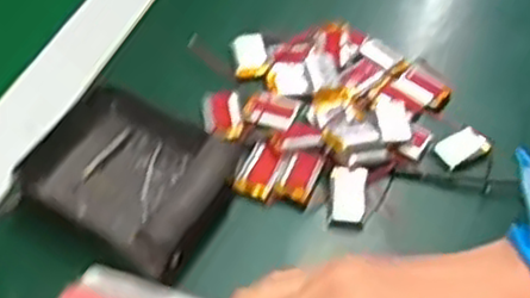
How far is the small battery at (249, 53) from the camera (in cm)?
51.8
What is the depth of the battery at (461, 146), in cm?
47.8
